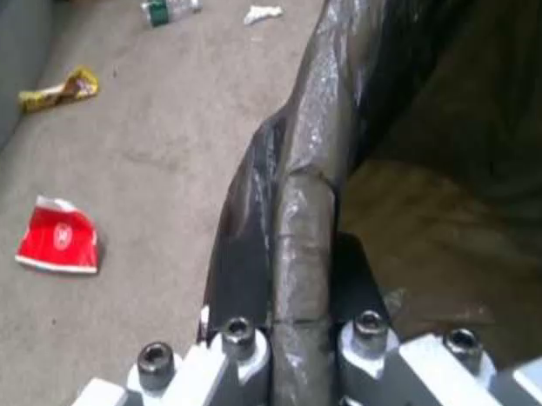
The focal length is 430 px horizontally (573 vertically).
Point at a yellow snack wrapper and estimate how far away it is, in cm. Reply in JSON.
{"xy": [80, 85], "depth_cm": 110.2}
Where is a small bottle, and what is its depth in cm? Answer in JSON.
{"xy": [164, 9], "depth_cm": 127.0}
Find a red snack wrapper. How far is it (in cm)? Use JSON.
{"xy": [60, 237], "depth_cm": 76.8}
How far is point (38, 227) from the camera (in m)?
0.777
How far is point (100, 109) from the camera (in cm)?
106.2
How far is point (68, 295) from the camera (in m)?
0.721
